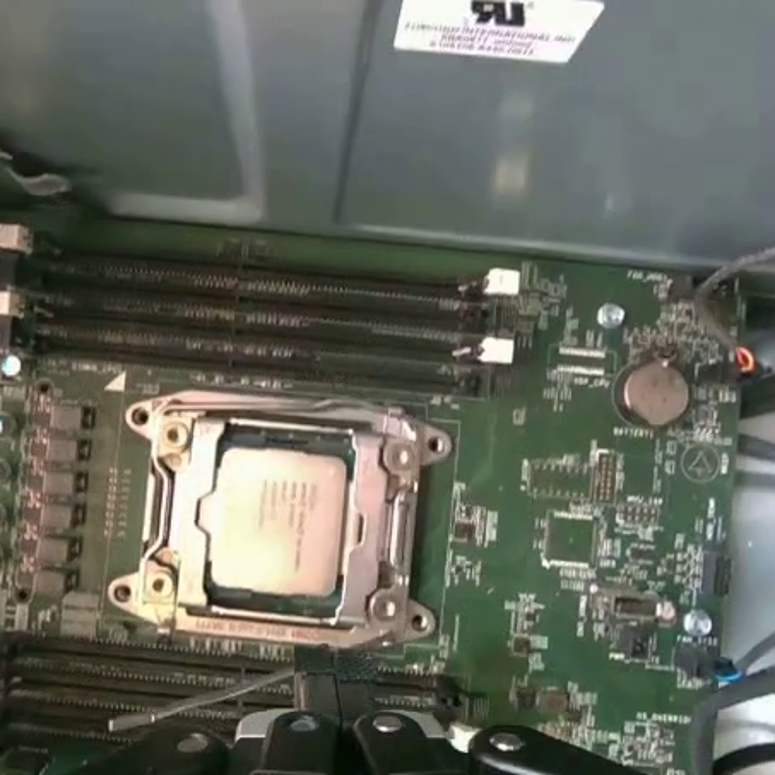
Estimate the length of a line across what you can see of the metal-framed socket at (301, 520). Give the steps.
True size ~ 8.5 cm
Opposite edges: (145, 506), (414, 531)
Size in pixels = sqrt((414 - 145)**2 + (531 - 506)**2) = 270 px
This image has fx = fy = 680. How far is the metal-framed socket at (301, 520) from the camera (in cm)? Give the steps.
Distance = focal length * true size / size in pixels = 680 * 8.5 / 270 = 21.4 cm
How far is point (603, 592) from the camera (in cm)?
21.5
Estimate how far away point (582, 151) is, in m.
0.149
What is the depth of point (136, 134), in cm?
17.1
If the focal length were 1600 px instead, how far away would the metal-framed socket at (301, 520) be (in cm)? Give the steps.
Distance = focal length * true size / size in pixels = 1600 * 8.5 / 270 = 50.4 cm
